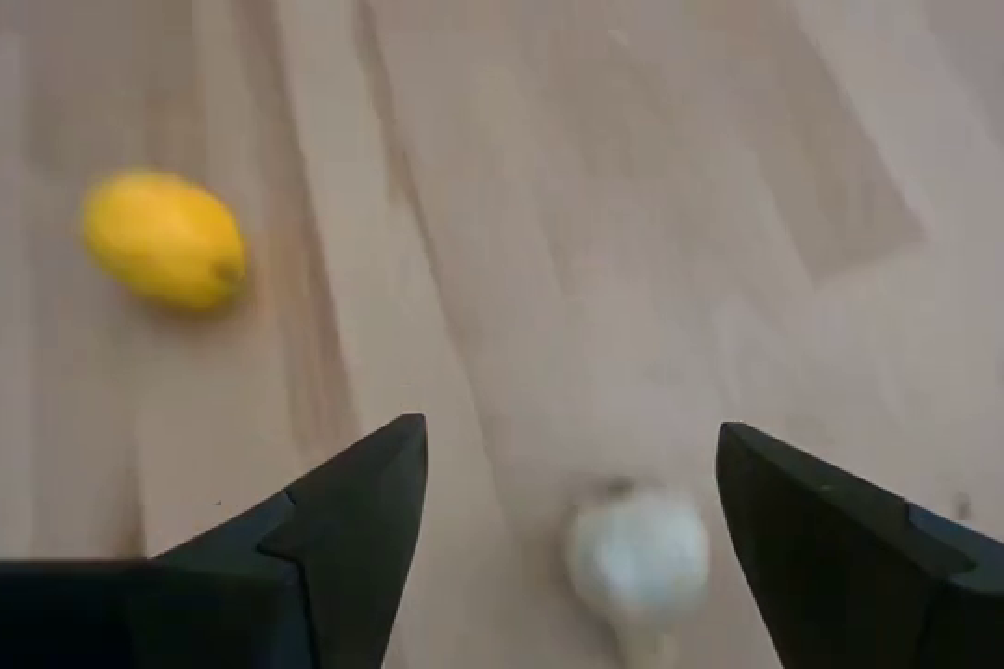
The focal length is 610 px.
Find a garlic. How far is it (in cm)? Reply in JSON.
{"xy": [640, 554], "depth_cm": 17.2}
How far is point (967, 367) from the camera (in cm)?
21.8
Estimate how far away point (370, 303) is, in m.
0.254
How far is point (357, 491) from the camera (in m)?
0.074
